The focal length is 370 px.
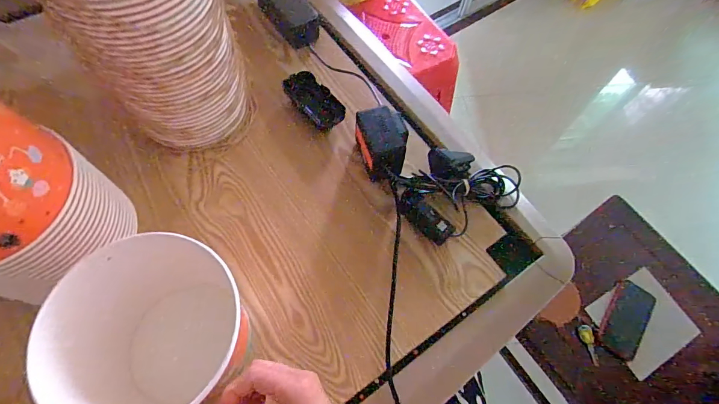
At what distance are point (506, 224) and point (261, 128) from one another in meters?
0.379

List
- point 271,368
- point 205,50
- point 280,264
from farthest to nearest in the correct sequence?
point 280,264
point 205,50
point 271,368

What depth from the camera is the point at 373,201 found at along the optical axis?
513mm

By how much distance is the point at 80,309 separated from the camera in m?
0.326

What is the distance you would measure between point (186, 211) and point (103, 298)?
174 mm

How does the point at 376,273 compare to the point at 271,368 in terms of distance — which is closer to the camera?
the point at 271,368

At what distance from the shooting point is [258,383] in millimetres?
293

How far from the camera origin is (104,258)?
337 millimetres

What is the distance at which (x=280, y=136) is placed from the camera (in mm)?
556

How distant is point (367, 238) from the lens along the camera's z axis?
488 millimetres

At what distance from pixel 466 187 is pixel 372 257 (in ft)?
0.527

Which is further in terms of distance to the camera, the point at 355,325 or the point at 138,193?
the point at 138,193

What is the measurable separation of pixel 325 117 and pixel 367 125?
9.2 centimetres

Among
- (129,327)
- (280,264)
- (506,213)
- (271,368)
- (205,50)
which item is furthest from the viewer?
(506,213)

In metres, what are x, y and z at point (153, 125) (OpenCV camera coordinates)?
(-0.277, -0.102, 0.501)

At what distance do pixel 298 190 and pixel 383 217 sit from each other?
0.127 m

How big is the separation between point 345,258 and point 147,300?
0.222 metres

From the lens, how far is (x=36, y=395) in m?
0.281

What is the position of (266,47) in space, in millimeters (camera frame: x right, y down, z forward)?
(-154, -257, 619)

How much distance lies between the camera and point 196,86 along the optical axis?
449mm

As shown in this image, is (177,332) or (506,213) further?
(506,213)

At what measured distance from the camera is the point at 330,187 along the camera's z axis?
0.530 metres

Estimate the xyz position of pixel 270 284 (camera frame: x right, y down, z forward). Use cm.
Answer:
(-11.0, 10.2, 46.1)
